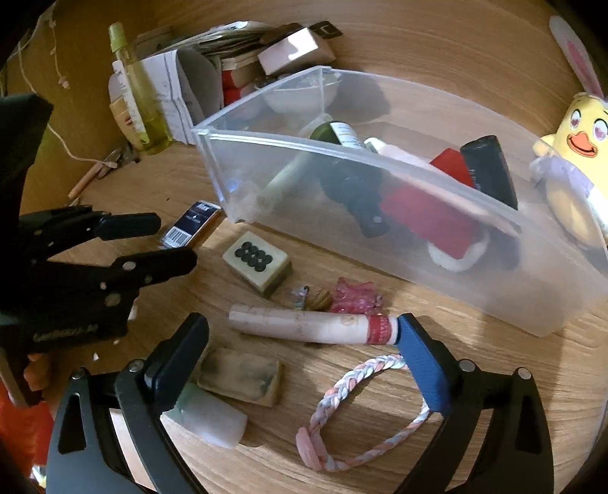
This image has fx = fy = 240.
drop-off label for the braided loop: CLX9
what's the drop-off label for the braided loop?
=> the drop-off label for the braided loop is CLX9.
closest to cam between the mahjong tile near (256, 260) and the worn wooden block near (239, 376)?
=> The worn wooden block
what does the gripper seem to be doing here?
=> it looks like it's reaching for small items on the wooden surface, maybe to sort them into a bin.
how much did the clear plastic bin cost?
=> can't tell from the photo
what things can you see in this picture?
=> there's a clear plastic bin with stuff in it, a cream block with black dots, a pale stick with a red end, a braided loop, a crinkly pink thing, a worn block, a yellow bottle, some papers and a yellow toy with bunny ears.
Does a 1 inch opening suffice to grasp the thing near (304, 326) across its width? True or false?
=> True
